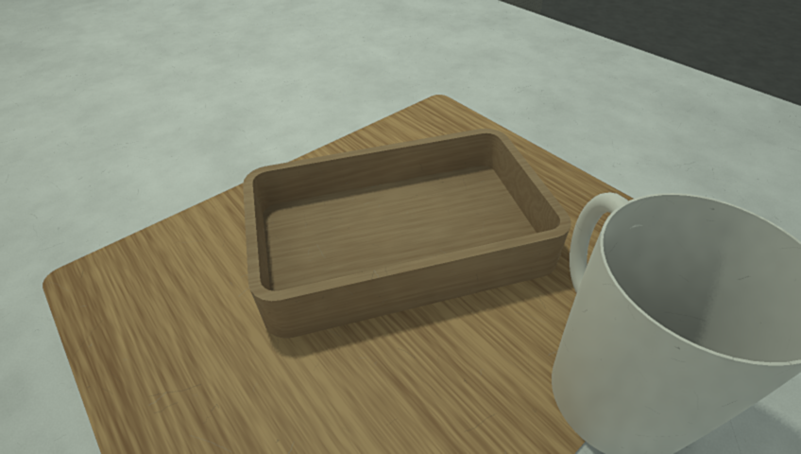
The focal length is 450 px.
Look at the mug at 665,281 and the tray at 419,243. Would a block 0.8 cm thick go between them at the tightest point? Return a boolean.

true

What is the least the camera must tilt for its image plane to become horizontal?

about 45 deg

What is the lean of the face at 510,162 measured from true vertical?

about 1 deg

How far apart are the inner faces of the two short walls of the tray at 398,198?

about 19.2 cm

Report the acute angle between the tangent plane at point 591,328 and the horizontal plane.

about 88 deg

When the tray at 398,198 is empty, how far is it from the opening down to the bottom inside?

about 3.3 cm

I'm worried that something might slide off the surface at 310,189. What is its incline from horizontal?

about 90 deg

